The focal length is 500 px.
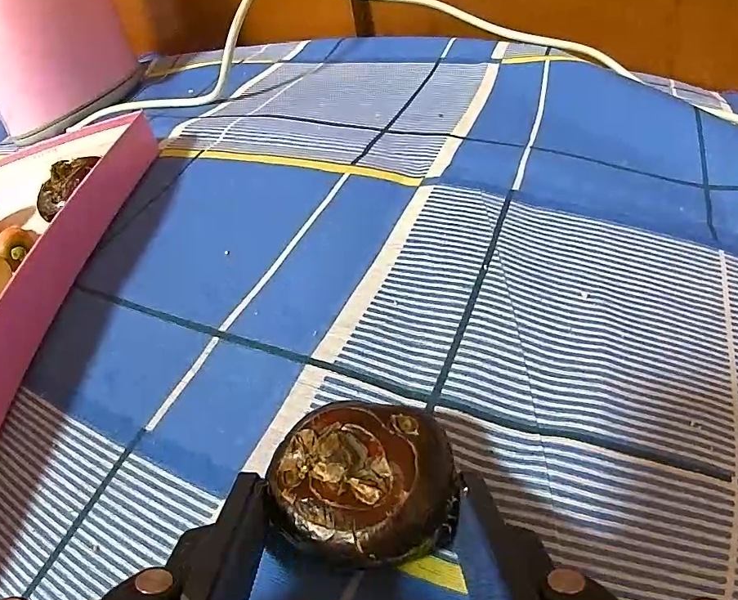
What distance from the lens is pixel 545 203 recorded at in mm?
205

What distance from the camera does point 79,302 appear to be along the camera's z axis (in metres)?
0.192

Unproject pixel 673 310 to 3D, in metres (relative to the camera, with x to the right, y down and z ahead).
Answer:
(0.108, 0.001, 0.156)

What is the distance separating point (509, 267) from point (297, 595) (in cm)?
13.1

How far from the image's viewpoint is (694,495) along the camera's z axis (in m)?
0.108

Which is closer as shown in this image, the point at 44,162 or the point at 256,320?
the point at 256,320

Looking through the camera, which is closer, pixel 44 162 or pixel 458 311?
pixel 458 311

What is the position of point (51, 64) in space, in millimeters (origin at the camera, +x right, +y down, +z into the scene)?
(-266, -209, 332)

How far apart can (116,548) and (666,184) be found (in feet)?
0.868

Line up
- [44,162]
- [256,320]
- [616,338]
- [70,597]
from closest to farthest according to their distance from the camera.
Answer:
[70,597]
[616,338]
[256,320]
[44,162]

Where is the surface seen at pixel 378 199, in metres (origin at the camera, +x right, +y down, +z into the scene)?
(0.004, -0.044, 0.219)

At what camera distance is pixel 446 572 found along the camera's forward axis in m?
0.104

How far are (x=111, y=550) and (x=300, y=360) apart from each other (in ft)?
0.271

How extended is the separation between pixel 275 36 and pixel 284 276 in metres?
0.364

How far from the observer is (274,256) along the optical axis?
199mm

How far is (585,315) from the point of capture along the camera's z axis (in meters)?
0.159

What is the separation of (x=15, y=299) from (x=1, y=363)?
0.025 meters

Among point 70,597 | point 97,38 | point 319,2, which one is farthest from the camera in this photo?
point 319,2

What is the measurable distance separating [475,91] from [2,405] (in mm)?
299

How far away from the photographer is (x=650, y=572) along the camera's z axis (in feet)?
0.314

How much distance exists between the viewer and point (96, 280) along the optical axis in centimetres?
20.1

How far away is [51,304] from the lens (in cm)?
17.7

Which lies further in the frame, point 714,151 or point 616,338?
point 714,151
